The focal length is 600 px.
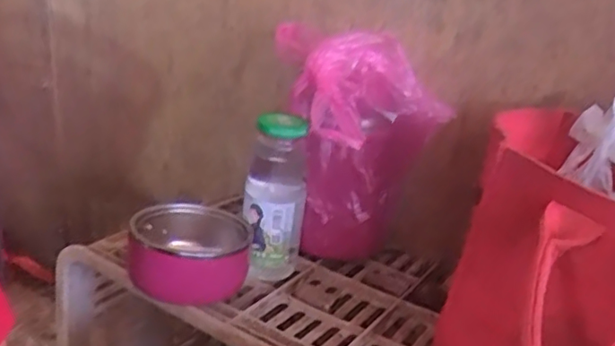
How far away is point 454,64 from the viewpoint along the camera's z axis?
0.686 metres

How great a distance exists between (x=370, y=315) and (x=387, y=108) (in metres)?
0.209

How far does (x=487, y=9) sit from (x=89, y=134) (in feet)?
2.246

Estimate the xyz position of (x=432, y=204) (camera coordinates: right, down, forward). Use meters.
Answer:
(0.145, 0.037, 0.700)

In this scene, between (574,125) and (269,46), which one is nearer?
(574,125)

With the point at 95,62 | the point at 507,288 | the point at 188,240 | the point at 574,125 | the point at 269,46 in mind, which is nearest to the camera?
the point at 507,288

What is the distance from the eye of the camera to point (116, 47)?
37.02 inches

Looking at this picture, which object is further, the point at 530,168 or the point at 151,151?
the point at 151,151

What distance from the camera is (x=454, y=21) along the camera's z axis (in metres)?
0.667

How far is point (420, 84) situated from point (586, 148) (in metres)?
0.186

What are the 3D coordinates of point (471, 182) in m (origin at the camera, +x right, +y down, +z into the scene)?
(0.181, 0.010, 0.666)

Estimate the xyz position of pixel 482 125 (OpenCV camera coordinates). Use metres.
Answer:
(0.189, -0.052, 0.652)

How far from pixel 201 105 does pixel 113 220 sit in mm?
326

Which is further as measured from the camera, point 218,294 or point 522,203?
point 218,294

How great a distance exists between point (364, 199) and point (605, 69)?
27.3cm

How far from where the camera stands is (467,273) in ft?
1.455

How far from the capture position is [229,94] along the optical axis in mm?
866

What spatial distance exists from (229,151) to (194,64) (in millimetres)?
137

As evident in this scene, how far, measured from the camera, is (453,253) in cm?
68.4

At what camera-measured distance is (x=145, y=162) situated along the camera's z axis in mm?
992

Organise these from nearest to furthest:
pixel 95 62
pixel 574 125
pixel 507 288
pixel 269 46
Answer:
pixel 507 288, pixel 574 125, pixel 269 46, pixel 95 62

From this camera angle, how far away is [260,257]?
61.2 cm

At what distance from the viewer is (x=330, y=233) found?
0.637 meters
